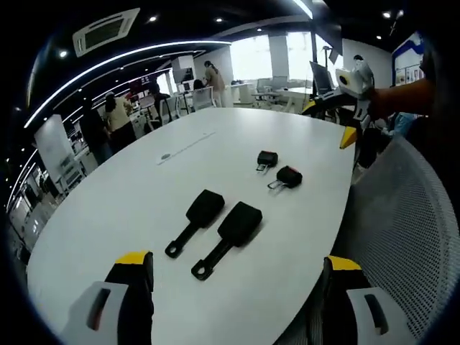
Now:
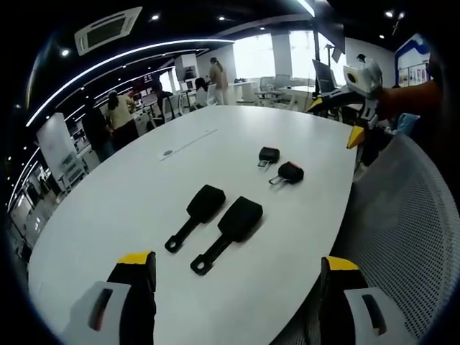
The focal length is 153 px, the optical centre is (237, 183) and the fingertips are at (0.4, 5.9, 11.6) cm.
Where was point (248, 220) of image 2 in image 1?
[247, 225]
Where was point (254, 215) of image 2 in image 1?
[253, 220]
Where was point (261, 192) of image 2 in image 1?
[260, 197]
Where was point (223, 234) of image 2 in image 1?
[223, 239]
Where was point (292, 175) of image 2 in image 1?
[291, 179]
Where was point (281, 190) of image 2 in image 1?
[280, 194]
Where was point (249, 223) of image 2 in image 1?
[249, 228]
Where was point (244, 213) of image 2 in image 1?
[243, 218]
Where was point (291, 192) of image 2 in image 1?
[290, 196]
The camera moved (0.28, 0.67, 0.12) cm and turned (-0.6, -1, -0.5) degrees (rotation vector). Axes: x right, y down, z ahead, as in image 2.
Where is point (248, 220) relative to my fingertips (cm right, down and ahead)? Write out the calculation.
Match in image 1: (247, 225)
Lens distortion: small
With the camera's turn undone = (247, 225) rotated by (0.6, 1, 0.5) degrees = (249, 223)
Disparity in y = 223 − 220 = 3 px, too small to triangulate
Depth ≈ 24.4 cm
Right of the camera = (x − centre x) × depth ÷ focal length = (248 − 237) × 24.4 ÷ 153 = 1.8 cm
Down from the camera = (y − centre y) × depth ÷ focal length = (220 − 183) × 24.4 ÷ 153 = 5.9 cm
Offset = (right, down, depth) − fingertips = (1.8, 5.9, 24.4) − (0.4, 5.9, 11.6) = (1.4, 0.0, 12.8) cm
Is that point where the fingertips would close? no
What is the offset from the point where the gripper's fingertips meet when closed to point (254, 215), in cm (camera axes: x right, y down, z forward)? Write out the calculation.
Match in image 1: (253, 220)
Lens distortion: small
With the camera's turn undone = (253, 220) rotated by (0.6, 1, 0.5) degrees = (255, 219)
Disparity in y = 219 − 215 = 4 px, too small to triangulate
Depth ≈ 24.9 cm
Right of the camera = (x − centre x) × depth ÷ focal length = (254 − 237) × 24.9 ÷ 153 = 2.8 cm
Down from the camera = (y − centre y) × depth ÷ focal length = (215 − 183) × 24.9 ÷ 153 = 5.2 cm
Offset = (right, down, depth) − fingertips = (2.8, 5.2, 24.9) − (0.4, 5.9, 11.6) = (2.4, -0.7, 13.3) cm
Is that point where the fingertips would close? no
